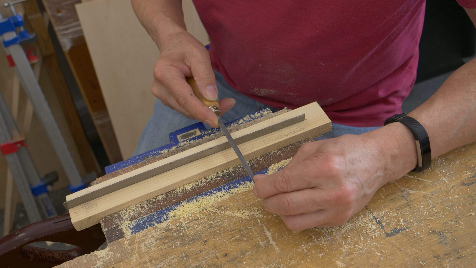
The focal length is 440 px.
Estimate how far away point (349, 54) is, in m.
0.547
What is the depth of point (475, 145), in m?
0.476
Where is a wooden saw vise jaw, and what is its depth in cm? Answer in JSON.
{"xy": [191, 159], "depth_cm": 49.1}
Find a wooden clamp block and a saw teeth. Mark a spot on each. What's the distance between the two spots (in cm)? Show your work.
Wooden clamp block: pixel (197, 167), depth ≈ 48.5 cm
Saw teeth: pixel (175, 161), depth ≈ 48.1 cm
Offset across the image ≈ 2.5 cm
Depth offset = 48.5 - 48.1 = 0.4 cm
Total distance = √(offset across the image² + depth offset²) = √(2.5² + 0.4²) = 2.5 cm
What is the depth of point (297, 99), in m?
0.610
